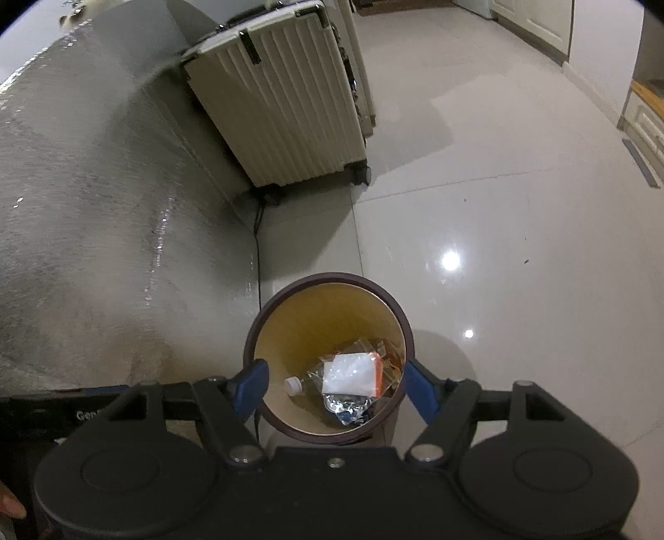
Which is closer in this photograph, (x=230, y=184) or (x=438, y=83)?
(x=230, y=184)

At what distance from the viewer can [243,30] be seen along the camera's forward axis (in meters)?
0.447

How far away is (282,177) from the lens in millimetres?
837

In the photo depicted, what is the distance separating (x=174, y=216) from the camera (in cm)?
48.9

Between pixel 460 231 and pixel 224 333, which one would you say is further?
pixel 460 231

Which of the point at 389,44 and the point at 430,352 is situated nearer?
the point at 430,352

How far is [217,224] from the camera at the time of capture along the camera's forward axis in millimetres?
644

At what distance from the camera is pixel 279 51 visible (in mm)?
498

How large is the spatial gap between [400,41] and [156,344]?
5.982ft

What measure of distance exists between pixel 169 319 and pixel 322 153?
1.903 feet

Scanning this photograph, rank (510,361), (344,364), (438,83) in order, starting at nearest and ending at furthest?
(344,364), (510,361), (438,83)

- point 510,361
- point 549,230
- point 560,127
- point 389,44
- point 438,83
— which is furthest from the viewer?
point 389,44

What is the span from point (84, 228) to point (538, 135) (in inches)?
47.75

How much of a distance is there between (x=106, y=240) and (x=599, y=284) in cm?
99.4

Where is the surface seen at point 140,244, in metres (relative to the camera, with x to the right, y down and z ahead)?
(-0.301, -0.066, 0.395)

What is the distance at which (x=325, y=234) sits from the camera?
826mm

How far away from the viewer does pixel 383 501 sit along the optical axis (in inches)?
1.70

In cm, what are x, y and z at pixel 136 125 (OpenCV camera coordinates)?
(-34.7, -27.9, 39.0)

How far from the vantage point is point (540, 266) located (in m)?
0.631

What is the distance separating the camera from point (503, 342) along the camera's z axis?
590 millimetres

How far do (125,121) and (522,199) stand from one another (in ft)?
3.049

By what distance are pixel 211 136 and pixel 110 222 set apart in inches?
17.20

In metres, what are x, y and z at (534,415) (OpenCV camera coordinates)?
(0.056, 0.036, 0.070)
